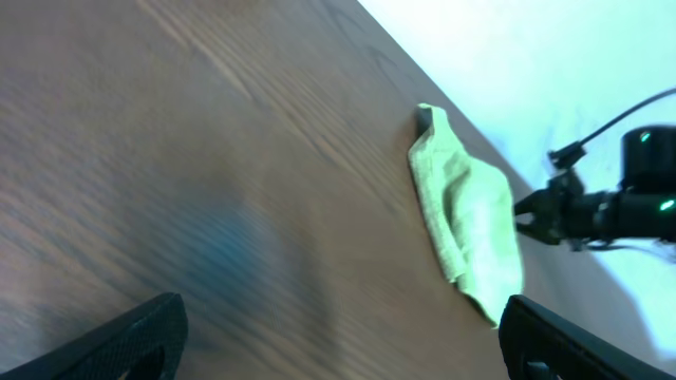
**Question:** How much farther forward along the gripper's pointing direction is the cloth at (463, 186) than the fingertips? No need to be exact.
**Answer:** 31 cm.

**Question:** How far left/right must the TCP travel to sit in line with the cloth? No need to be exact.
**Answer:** Right by 15 cm.

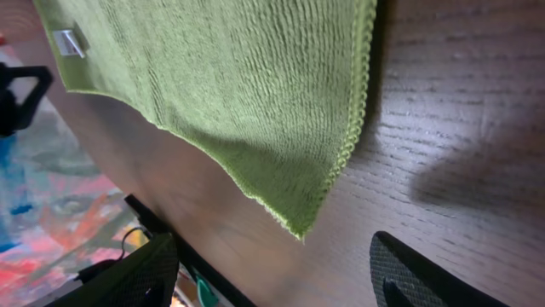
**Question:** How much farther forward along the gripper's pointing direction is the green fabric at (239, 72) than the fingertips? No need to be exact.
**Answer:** 4 cm.

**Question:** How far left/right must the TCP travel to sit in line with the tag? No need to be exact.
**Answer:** Left by 18 cm.

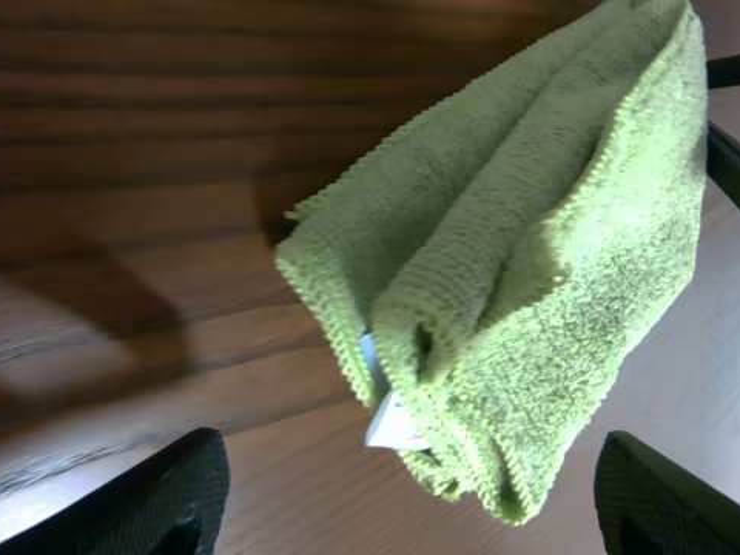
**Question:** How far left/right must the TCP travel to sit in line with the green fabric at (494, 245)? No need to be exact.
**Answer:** Right by 2 cm.

